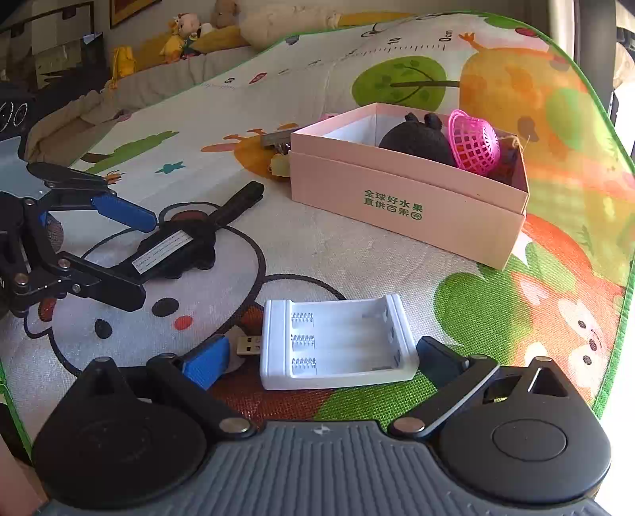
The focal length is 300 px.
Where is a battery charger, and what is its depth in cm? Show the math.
Position in the image: (337, 341)
Edge pixels: (260, 346), (413, 339)
Apparent size = sqrt((413 - 260)^2 + (346 - 339)^2) = 153 px
Real size ≈ 7.0 cm
Distance = focal length * real size / apparent size = 300 * 7.0 / 153 = 13.7 cm
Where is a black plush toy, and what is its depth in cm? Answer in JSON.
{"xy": [417, 139], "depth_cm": 24.6}
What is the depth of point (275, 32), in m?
0.840
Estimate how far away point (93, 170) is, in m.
0.407
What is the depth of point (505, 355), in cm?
15.0
